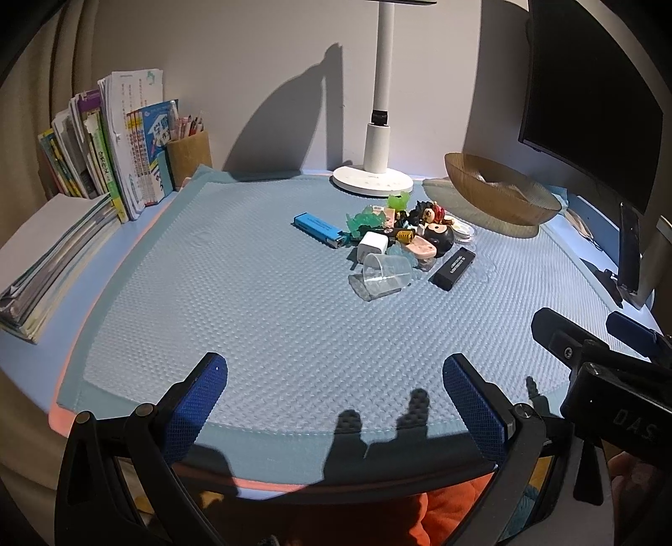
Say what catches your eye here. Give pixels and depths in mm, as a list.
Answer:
- pencil holder (190,153): 422 mm
- blue mat (252,315): 223 mm

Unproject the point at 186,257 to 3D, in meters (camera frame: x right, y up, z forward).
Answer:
(-0.181, 0.028, 0.282)

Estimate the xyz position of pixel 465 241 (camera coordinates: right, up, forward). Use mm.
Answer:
(187, 54, 329)

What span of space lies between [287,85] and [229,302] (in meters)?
0.465

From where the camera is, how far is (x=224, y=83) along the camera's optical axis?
0.396 metres

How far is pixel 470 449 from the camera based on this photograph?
0.133 m

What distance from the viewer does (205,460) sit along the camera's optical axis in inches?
4.83

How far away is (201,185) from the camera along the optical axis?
1.445 feet

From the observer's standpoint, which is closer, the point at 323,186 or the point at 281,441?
the point at 281,441

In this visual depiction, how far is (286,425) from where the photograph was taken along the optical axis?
0.494 ft

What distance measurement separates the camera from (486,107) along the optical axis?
430 millimetres

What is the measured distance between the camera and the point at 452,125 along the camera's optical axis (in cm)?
47.3

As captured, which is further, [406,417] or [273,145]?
[273,145]

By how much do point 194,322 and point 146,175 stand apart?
381mm

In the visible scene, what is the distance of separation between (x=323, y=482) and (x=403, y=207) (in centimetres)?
34.5

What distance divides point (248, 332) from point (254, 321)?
1.3 centimetres

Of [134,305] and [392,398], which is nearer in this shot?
[392,398]

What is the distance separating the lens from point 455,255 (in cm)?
28.7
